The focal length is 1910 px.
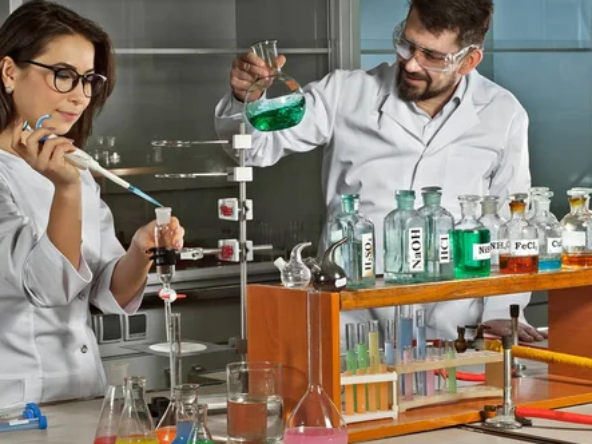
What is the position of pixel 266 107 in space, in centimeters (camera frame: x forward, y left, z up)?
(374, 6, 22)

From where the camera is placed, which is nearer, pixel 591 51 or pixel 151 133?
pixel 151 133

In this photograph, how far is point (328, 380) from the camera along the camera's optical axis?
10.5ft

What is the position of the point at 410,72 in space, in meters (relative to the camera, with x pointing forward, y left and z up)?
(4.92, -0.30, 0.38)

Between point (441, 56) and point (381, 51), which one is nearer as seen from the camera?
point (441, 56)

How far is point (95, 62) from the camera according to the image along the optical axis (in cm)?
404

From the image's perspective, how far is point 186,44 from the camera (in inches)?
252

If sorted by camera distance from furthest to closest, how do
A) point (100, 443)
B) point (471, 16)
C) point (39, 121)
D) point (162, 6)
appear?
point (162, 6) → point (471, 16) → point (39, 121) → point (100, 443)

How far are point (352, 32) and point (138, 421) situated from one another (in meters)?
3.91

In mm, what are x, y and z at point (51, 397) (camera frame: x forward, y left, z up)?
(3840, 492, -353)

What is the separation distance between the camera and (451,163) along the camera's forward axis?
523 centimetres

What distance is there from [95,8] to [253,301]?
2921 millimetres

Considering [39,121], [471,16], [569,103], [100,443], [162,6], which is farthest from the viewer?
[569,103]

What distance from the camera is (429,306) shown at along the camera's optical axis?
196 inches

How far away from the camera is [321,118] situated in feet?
17.3

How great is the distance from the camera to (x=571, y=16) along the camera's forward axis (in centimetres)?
764

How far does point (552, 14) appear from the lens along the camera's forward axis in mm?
7566

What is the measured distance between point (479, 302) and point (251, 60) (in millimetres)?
1099

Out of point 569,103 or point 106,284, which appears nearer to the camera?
point 106,284

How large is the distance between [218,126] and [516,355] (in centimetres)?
154

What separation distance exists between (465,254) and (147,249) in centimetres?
64

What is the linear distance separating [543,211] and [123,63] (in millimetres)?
2771

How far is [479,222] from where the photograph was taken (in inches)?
138
